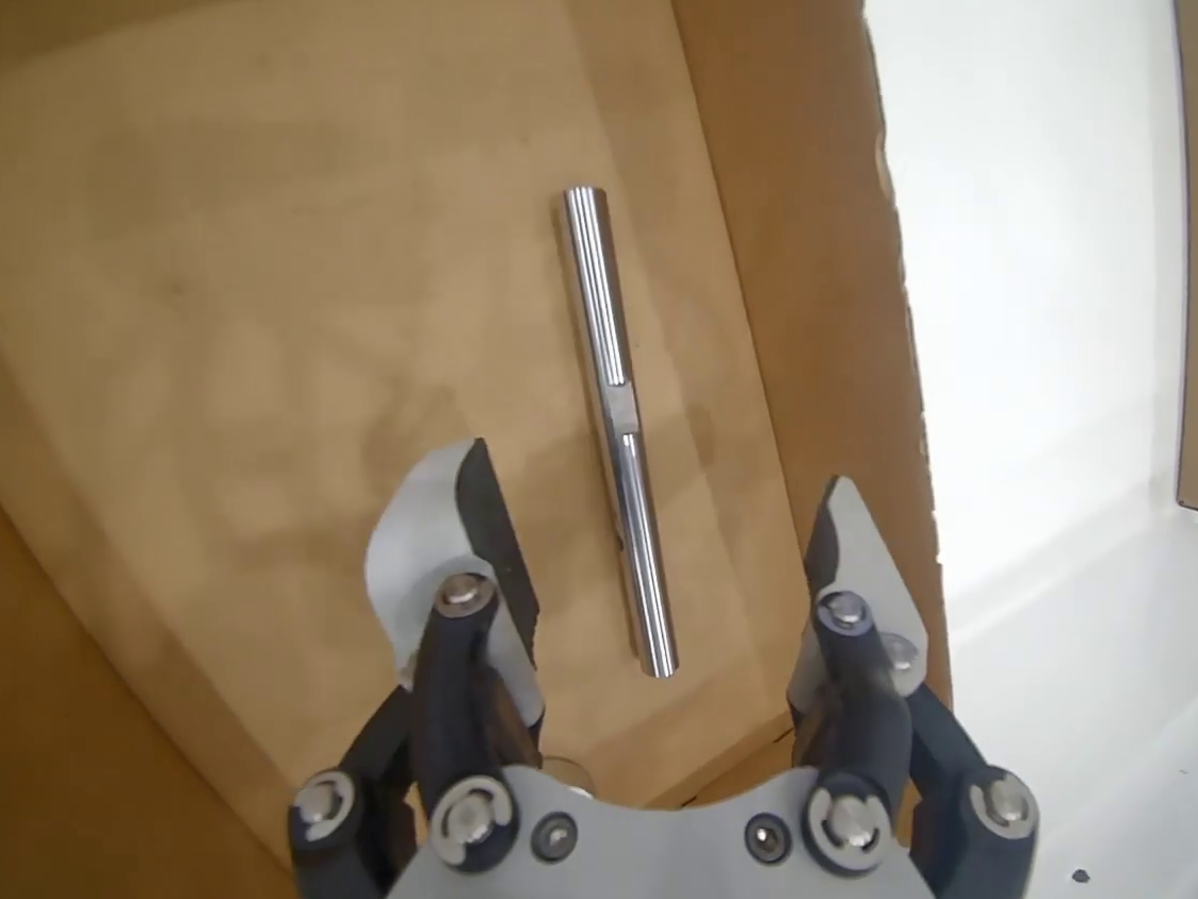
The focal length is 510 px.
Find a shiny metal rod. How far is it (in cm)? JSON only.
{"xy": [589, 254], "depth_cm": 14.3}
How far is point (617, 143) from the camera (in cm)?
14.5
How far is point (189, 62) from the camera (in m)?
0.105
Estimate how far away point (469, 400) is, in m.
0.147
